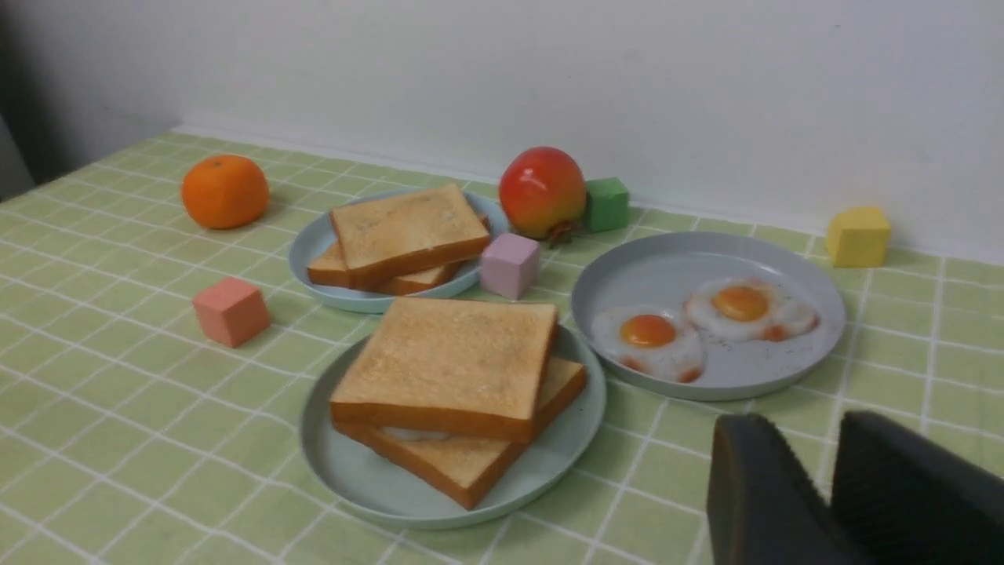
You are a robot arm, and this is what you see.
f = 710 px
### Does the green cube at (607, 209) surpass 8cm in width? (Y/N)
N

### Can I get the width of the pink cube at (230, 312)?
5.4cm

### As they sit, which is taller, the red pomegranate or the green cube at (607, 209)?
the red pomegranate

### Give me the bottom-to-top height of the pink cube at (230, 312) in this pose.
4.0cm

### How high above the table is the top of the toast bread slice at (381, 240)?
4.9cm

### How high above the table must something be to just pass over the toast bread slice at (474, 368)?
5.0cm

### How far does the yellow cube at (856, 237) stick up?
3.6cm

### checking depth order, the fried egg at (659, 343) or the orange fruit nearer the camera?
the fried egg

